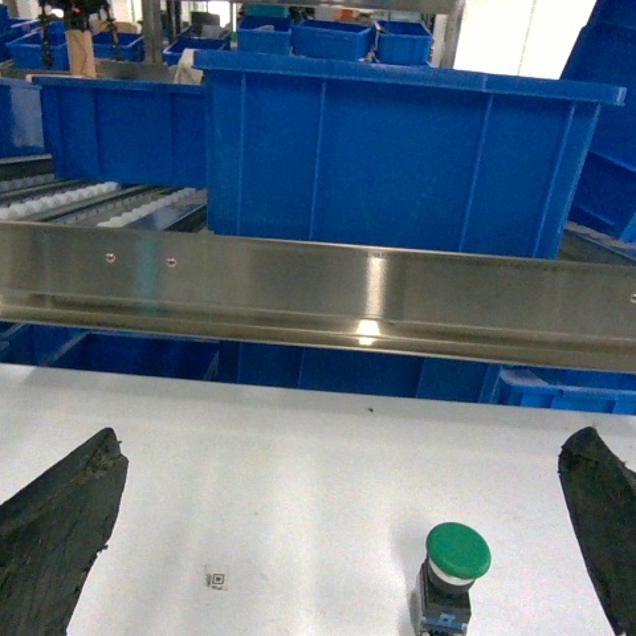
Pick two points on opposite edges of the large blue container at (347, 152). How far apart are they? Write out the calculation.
Physical size ≈ 32.0 cm
Opposite edges: (208, 141), (579, 172)
Size in pixels = √((579 - 208)² + (172 - 141)²) = 372 px
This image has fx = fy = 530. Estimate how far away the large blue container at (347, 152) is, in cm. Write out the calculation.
Depth = focal length · physical size / size in pixels = 530 · 32.0 / 372 = 45.6 cm
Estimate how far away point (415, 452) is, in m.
0.499
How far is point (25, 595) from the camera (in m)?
0.068
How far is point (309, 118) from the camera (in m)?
0.440
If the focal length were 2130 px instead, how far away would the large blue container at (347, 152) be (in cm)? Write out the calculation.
Depth = focal length · physical size / size in pixels = 2130 · 32.0 / 372 = 183.2 cm
